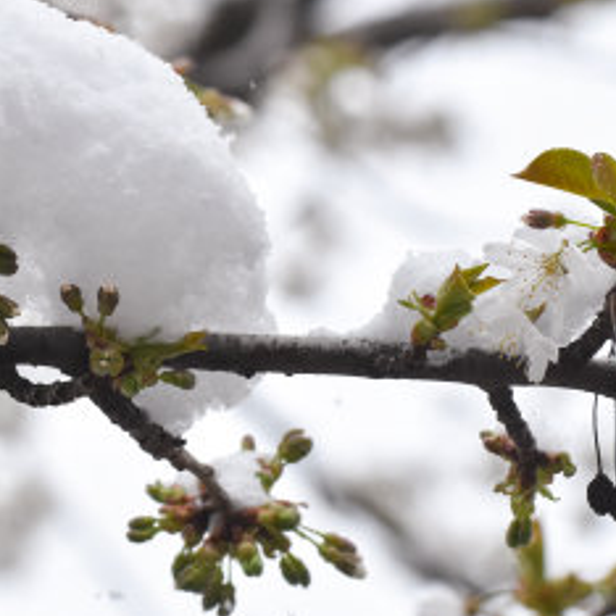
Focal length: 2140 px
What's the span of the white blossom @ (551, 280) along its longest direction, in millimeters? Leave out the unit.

30

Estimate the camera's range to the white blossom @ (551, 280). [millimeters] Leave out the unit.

503

